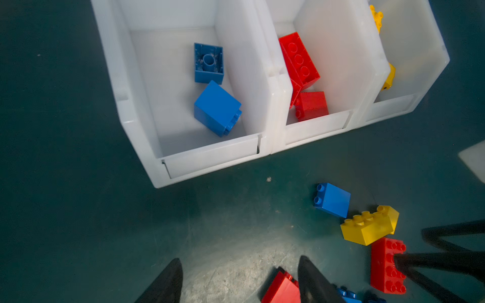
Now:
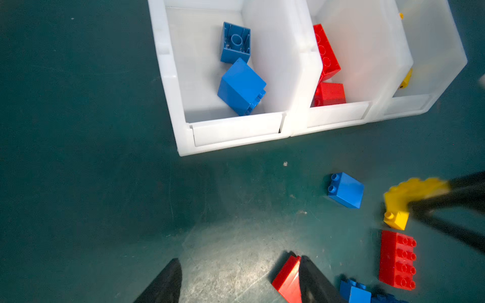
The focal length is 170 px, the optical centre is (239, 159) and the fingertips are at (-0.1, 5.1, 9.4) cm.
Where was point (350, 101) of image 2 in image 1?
[331, 109]
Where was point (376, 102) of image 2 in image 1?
[357, 110]
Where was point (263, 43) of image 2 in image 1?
[236, 61]
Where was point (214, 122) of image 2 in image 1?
[187, 153]
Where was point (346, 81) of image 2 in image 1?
[327, 88]
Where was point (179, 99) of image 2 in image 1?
[145, 139]
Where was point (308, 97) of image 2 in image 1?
[281, 118]
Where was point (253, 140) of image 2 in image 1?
[232, 163]
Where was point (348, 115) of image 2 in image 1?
[329, 126]
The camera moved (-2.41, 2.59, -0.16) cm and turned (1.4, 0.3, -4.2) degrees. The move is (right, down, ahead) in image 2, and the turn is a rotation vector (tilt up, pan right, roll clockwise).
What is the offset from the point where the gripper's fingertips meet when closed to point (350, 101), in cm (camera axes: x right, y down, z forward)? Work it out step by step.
In image 1: (331, 109)
Lens distortion: small
With the camera's turn undone = (331, 109) rotated by (-1.4, -0.3, 4.2) degrees = (333, 120)
Shift in y = 120 - 101 = 19 px
Pixels from centre = 120 - 159 = -39 px
Depth = (focal length · move down - pixels from centre · move ahead) / shift = (170 · 2.59 - (-39) · (-0.16)) / 19 = (440.3 - 6.24) / 19 = 434.06 / 19 = 22.8 cm
Right of the camera ≈ 14.9 cm
Down from the camera ≈ -7.4 cm
Offset = (right, down, depth) - fingertips = (14.9, -7.4, 22.8) - (-0.1, 5.1, 9.4) = (15.0, -12.5, 13.4) cm
Is that point where the fingertips would close? no
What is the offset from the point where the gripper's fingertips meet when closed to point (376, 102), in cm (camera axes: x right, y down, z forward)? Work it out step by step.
In image 1: (357, 110)
Lens distortion: small
With the camera's turn undone = (357, 110) rotated by (-1.4, -0.3, 4.2) degrees = (358, 123)
Shift in y = 123 - 102 = 21 px
Pixels from centre = 123 - 159 = -36 px
Depth = (focal length · move down - pixels from centre · move ahead) / shift = (170 · 2.59 - (-36) · (-0.16)) / 21 = (440.3 - 5.76) / 21 = 434.54 / 21 = 20.7 cm
Right of the camera ≈ 16.7 cm
Down from the camera ≈ -6.6 cm
Offset = (right, down, depth) - fingertips = (16.7, -6.6, 20.7) - (-0.1, 5.1, 9.4) = (16.8, -11.7, 11.3) cm
Is that point where the fingertips would close? no
